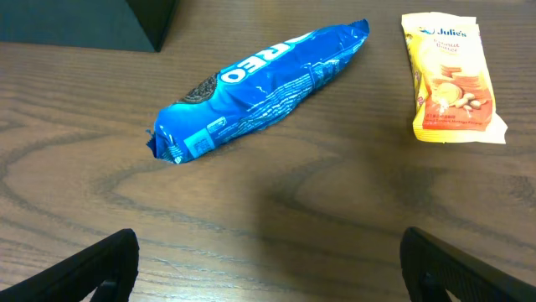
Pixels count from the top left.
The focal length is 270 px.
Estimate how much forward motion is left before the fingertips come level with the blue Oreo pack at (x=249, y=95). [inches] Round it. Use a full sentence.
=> Depth-wise, along the approach, the blue Oreo pack at (x=249, y=95) lies in front of the fingers by 5 in.
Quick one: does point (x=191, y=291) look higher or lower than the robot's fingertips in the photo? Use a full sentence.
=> Point (x=191, y=291) is lower in the photo.
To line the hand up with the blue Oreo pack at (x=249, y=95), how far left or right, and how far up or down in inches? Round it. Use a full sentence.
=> Pointing the fingers straight at the blue Oreo pack at (x=249, y=95) calls for a shift of 0 in left and 1 in up.
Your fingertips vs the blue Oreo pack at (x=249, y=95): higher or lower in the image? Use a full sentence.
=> The fingertips are lower in the image.
